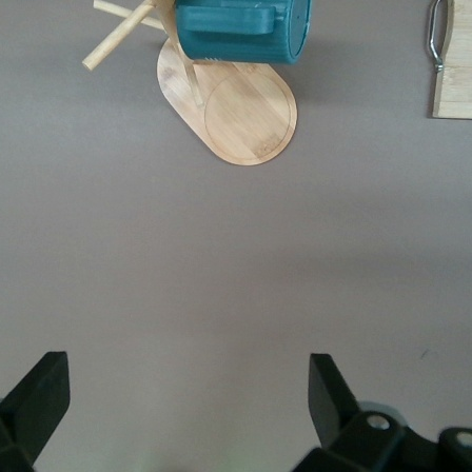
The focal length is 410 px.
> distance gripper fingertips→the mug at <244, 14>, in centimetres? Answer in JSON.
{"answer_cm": 26.1}
